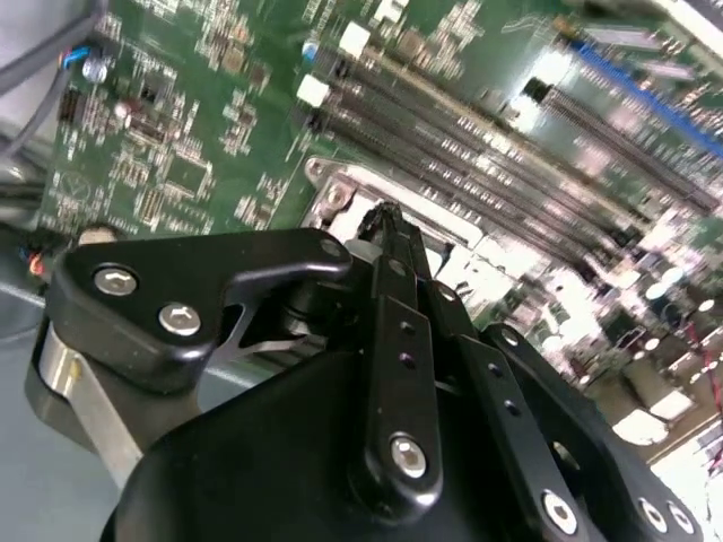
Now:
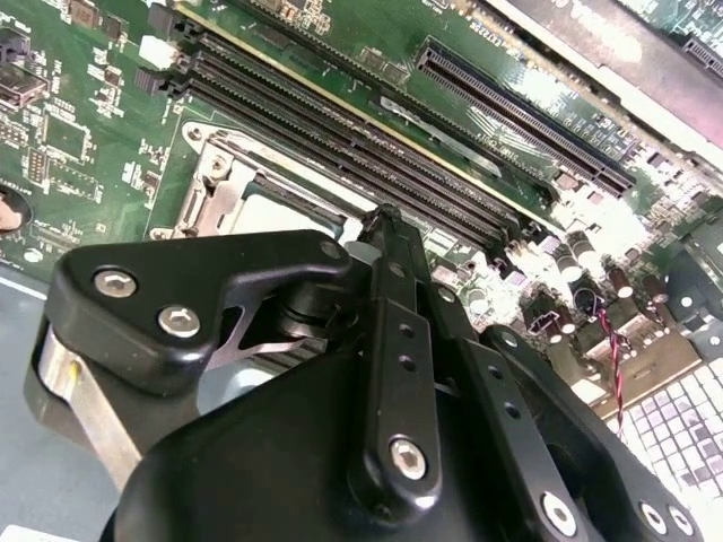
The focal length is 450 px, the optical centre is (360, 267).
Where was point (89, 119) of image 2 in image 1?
[214, 157]
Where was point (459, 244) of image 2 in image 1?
[551, 267]
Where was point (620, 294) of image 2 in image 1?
[701, 307]
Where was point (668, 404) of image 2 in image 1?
out of view
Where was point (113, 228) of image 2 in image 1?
hidden
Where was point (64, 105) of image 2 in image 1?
[192, 144]
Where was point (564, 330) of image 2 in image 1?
[647, 346]
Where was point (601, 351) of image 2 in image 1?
[682, 365]
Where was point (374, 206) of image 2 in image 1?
[477, 233]
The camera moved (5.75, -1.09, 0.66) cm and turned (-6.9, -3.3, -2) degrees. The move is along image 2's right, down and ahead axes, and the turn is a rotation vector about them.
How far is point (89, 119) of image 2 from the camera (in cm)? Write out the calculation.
In image 1: (214, 157)
Lens distortion: small
Without the rotation = (214, 157) rotated by (6.9, 3.3, 2) degrees = (242, 95)
Parallax in x = 242 - 89 = 153 px
Pixels from centre = 242 - 360 = -118 px
Depth = (focal length * move right - pixels from centre * move ahead) / parallax = (450 * 5.75 - (-118) * 0.66) / 153 = (2587.5 - (-77.88)) / 153 = 2665.38 / 153 = 17.4 cm
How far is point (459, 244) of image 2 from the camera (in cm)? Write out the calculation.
In image 1: (551, 267)
Lens distortion: small
Without the rotation = (551, 267) rotated by (6.9, 3.3, 2) degrees = (585, 219)
Parallax in x = 585 - 459 = 126 px
Pixels from centre = 585 - 360 = 225 px
Depth = (focal length * move right - pixels from centre * move ahead) / parallax = (450 * 5.75 - 225 * 0.66) / 126 = (2587.5 - 148.5) / 126 = 2439 / 126 = 19.4 cm
